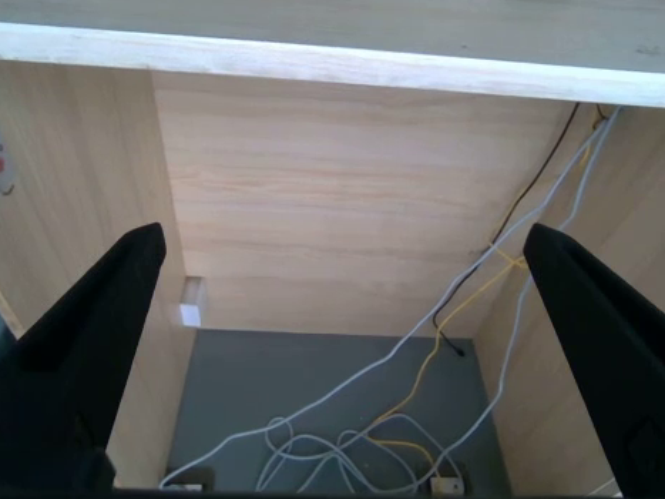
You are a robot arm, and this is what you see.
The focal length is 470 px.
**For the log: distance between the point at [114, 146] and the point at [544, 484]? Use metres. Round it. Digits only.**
0.95

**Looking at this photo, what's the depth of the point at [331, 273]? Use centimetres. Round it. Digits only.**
104

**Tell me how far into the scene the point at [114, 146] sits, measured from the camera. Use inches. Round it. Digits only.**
23

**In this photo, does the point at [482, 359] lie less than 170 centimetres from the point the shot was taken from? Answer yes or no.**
yes

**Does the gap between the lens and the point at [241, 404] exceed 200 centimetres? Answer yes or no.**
no

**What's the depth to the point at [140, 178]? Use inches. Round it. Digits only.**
27

